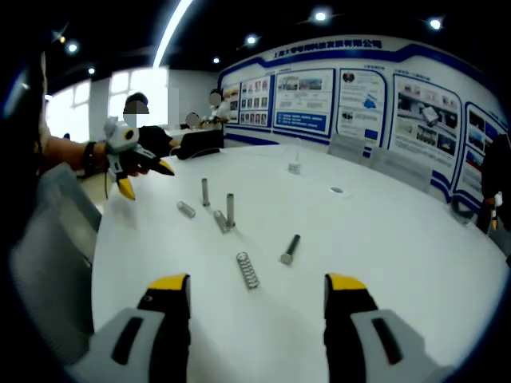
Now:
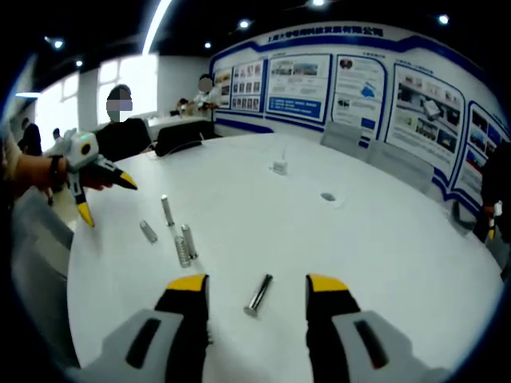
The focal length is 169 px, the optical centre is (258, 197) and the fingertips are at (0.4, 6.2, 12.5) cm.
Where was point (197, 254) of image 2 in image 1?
[235, 224]
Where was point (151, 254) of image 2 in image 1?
[189, 226]
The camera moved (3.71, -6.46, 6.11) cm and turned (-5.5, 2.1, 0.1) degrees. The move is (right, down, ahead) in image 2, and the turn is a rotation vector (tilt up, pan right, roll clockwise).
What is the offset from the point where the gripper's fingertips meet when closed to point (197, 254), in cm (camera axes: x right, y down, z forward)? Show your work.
Match in image 1: (235, 224)
Lens distortion: too large to triangulate
Depth ≈ 22.5 cm
Right of the camera ≈ -8.9 cm
Down from the camera ≈ 8.5 cm
From the fingertips = (right, down, depth) - fingertips = (-8.9, 8.5, 22.5) - (0.4, 6.2, 12.5) = (-9.3, 2.3, 10.0) cm
Between the fingers? no
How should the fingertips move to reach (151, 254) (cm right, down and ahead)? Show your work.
Match in image 1: (189, 226)
Lens distortion: too large to triangulate
Depth ≈ 21.1 cm
Right of the camera ≈ -16.5 cm
Down from the camera ≈ 8.8 cm
From the fingertips = (right, down, depth) - fingertips = (-16.5, 8.8, 21.1) - (0.4, 6.2, 12.5) = (-16.9, 2.6, 8.6) cm
Between the fingers? no
